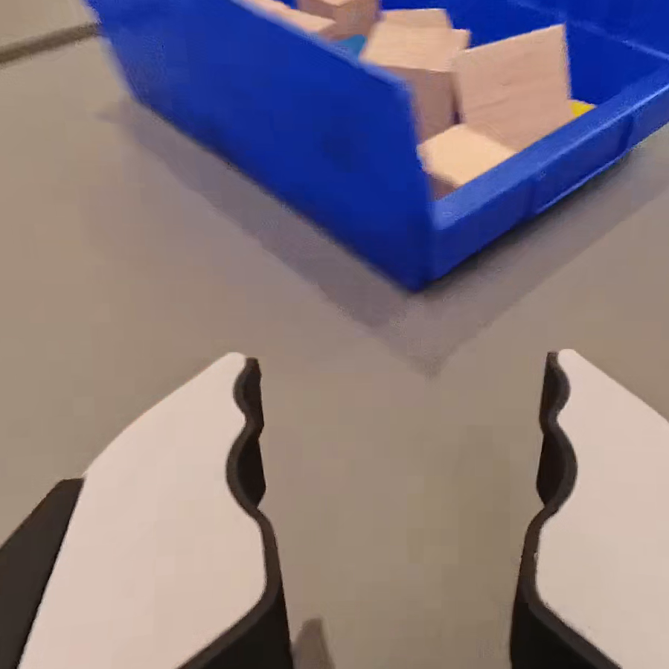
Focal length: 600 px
[INFO] farther from viewpoint point x=464, y=288 vs point x=376, y=585: point x=464, y=288
[INFO] farther from viewpoint point x=47, y=520 vs point x=25, y=404: point x=25, y=404
[INFO] farther from viewpoint point x=667, y=513 vs point x=14, y=478: point x=14, y=478
[INFO] depth to point x=245, y=269 (cm): 30
[INFO] 3D distance between point x=245, y=269 and point x=47, y=520 (cm): 22
